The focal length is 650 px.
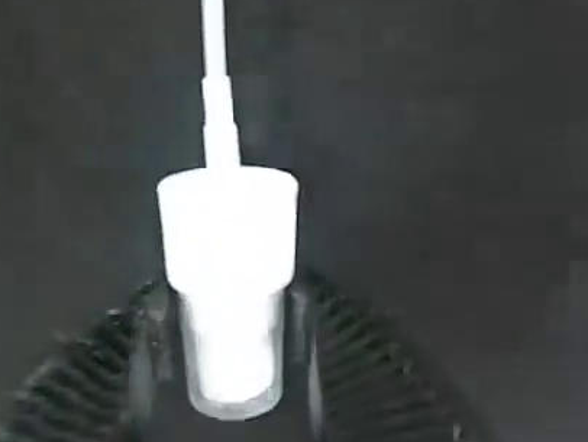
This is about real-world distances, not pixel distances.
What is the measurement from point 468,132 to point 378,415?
90mm

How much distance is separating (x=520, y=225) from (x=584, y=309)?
37mm

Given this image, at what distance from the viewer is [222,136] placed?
0.437 ft

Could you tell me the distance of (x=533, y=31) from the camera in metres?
0.16

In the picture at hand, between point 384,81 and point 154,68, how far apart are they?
0.05 m

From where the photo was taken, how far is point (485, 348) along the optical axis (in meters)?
0.19

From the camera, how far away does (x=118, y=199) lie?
0.16 meters

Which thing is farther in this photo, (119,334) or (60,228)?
(60,228)

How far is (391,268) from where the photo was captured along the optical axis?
174 millimetres

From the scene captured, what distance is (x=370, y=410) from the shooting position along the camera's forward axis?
99 mm

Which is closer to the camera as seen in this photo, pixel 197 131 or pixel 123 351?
pixel 123 351

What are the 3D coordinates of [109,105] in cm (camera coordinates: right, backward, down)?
(-4.4, -15.2, -2.7)

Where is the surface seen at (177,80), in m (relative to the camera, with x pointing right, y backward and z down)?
(-0.028, -0.154, -0.033)

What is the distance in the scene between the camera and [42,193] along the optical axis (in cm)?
15.8

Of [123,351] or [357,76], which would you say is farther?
[357,76]

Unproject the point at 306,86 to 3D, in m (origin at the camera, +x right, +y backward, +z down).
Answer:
(0.003, -0.152, -0.031)

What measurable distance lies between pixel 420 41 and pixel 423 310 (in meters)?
0.07

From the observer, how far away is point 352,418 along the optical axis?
9.8 cm

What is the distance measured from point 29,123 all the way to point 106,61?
0.02 metres

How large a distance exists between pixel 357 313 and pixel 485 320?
77mm

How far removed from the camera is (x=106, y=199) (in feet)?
0.53
